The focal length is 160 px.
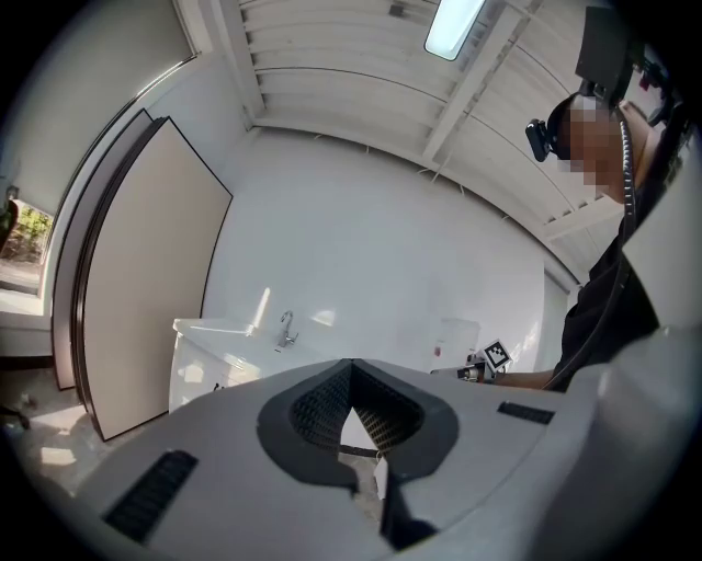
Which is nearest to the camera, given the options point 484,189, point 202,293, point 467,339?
point 467,339

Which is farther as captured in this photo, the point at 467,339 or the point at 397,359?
the point at 397,359

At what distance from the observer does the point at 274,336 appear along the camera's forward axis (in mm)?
1130

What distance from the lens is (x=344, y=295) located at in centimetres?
124.4

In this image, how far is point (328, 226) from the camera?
1.32m

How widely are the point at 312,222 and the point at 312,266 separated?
1.241ft

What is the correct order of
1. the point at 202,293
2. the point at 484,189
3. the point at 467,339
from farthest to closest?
1. the point at 484,189
2. the point at 202,293
3. the point at 467,339

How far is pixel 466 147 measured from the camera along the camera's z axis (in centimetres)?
117.1

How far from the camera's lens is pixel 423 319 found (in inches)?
50.10

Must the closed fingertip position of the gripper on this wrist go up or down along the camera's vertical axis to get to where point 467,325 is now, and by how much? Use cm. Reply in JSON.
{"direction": "down", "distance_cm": 22.6}

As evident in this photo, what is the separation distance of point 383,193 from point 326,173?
0.57m

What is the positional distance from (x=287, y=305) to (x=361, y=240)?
0.77 meters

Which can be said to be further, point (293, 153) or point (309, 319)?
point (293, 153)

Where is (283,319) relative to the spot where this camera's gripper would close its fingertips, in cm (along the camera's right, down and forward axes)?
(-45.7, 20.6, 93.4)

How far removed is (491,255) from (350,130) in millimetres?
1953

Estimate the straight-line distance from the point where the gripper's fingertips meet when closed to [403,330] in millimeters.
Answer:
1247

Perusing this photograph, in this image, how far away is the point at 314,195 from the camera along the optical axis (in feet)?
4.47

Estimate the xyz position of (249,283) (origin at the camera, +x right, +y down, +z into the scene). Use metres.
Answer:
(-0.795, 0.022, 1.183)

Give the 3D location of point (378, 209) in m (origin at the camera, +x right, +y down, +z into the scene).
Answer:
(0.247, -0.630, 1.398)

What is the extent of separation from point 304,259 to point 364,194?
31.63 inches

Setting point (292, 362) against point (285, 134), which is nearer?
point (292, 362)

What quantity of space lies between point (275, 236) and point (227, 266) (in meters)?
0.48

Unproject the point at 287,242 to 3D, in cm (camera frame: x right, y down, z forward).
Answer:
(-50.7, -30.4, 126.8)

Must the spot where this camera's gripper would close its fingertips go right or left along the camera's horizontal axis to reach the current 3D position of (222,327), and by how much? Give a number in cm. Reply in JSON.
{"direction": "left", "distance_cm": 87.1}

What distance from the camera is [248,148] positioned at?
54.74 inches

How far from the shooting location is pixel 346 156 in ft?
4.85

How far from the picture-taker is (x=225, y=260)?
1187 millimetres
